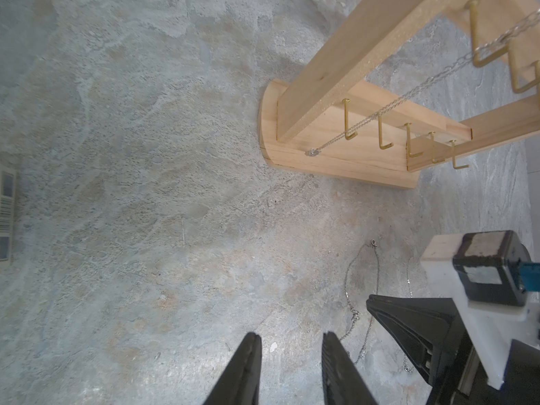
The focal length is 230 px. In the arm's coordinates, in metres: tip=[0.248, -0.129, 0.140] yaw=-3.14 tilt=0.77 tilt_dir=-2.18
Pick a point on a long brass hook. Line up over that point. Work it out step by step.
Long brass hook: pixel (471, 6)
Spot straight below the gripper: (222, 288)
Offset right in the image ≈ 0.069 m
Offset up in the image ≈ 0.138 m
Image right, in the arm's axes = (cos(yaw), sin(yaw)) = (cos(-3.14), sin(-3.14)) = (-1.000, -0.002)
Image up, in the arm's axes = (-sin(yaw), cos(yaw)) = (0.002, -1.000)
Move = offset right · image right + offset up · image up = 0.069 · (-1.000, -0.002) + 0.138 · (0.002, -1.000) = (-0.069, -0.138) m
Goal = tip + move = (0.248, -0.129) + (-0.069, -0.138) = (0.179, -0.267) m
Length of the move = √((-0.069)² + (-0.138)²) = 0.154 m
Lined up before the move (within 0.02 m)? 0.154 ≥ 0.02, so no
